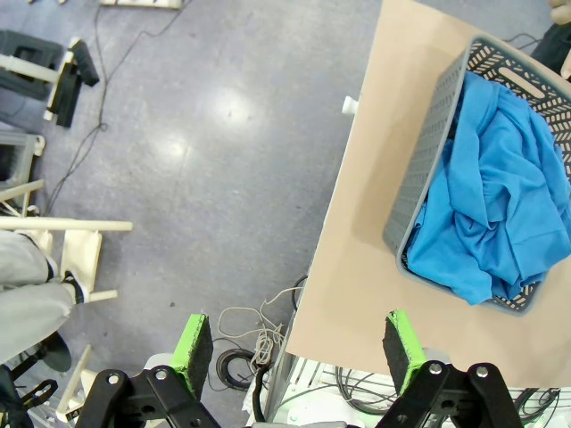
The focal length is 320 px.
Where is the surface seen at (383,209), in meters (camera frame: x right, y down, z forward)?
(0.138, -0.007, 0.449)

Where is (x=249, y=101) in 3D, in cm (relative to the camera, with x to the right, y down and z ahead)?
(-15.4, -47.3, 128.3)

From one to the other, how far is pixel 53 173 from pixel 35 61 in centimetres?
66.0

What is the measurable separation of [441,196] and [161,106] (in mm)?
1318

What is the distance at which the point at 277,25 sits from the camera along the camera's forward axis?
1231mm

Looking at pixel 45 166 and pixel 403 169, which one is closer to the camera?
pixel 403 169

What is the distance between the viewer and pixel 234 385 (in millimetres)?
1388

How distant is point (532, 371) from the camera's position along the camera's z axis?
1.519 ft

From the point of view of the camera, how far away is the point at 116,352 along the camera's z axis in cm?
148.8

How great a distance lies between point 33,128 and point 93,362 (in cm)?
139.1

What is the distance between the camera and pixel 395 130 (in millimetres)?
433

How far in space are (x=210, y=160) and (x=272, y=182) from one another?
281 mm

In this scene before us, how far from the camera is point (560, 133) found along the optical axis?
1.072 ft

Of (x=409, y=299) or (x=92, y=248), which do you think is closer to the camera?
(x=409, y=299)

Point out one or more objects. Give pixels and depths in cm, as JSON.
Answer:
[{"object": "tops", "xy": [500, 205], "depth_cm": 30.0}]

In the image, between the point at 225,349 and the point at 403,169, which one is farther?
the point at 225,349

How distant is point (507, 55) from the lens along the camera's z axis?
29.9cm

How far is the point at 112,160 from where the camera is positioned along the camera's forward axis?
4.476 feet
